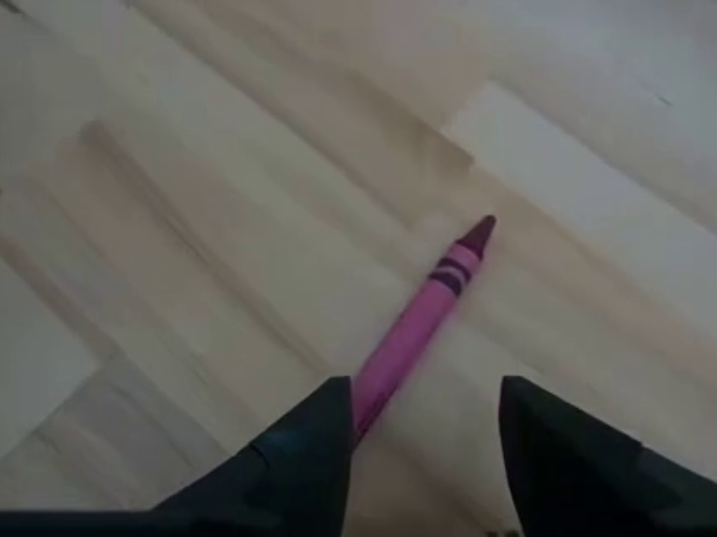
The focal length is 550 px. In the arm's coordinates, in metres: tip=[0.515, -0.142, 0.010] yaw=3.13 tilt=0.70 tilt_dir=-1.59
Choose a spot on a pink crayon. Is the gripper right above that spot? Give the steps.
Pink crayon: pixel (412, 328)
Where the gripper would land: (426, 404)
Offset right in the image ≈ -0.003 m
Offset up in the image ≈ 0.016 m
Image right, in the arm's axes = (cos(yaw), sin(yaw)) = (cos(3.13), sin(3.13)) = (-1.000, 0.012)
Image up, in the arm's axes = (-sin(yaw), cos(yaw)) = (-0.012, -1.000)
Move = offset right * image right + offset up * image up = -0.003 * (-1.000, 0.012) + 0.016 * (-0.012, -1.000) = (0.003, -0.016) m
Goal = tip + move = (0.515, -0.142) + (0.003, -0.016) = (0.518, -0.158) m
Length of the move = sqrt(0.003^2 + (-0.016)^2) = 0.016 m
Lined up (within 0.02 m)? 0.016 < 0.02, so yes
